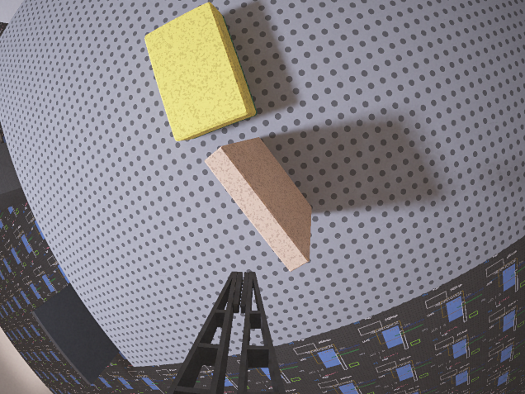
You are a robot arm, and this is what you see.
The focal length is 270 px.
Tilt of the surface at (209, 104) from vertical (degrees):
90 deg
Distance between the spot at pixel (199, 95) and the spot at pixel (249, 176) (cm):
10.2 cm
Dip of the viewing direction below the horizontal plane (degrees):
72 deg
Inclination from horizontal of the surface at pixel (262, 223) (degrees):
0 deg
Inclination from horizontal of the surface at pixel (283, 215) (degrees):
90 deg
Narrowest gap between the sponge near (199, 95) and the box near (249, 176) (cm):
2.0 cm
